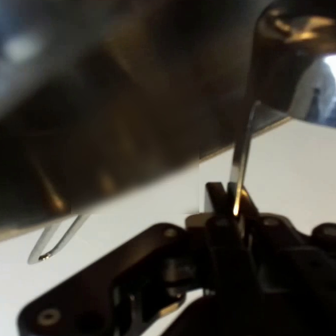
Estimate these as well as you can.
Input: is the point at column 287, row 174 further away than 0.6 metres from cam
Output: no
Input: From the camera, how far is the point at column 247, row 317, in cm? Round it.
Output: 8 centimetres
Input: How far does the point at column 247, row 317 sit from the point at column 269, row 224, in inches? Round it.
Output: 2 inches
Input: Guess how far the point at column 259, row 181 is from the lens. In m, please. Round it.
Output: 0.48 metres
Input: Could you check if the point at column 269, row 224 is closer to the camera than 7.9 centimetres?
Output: no
